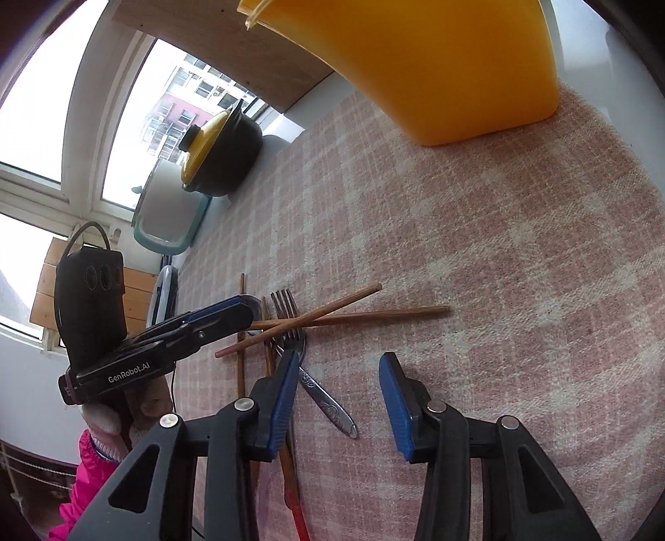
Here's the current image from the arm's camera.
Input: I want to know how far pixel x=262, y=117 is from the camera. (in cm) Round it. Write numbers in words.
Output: forty-one centimetres
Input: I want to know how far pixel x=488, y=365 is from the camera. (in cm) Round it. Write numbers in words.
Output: ten centimetres
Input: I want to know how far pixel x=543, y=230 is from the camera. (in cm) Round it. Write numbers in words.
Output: nine centimetres
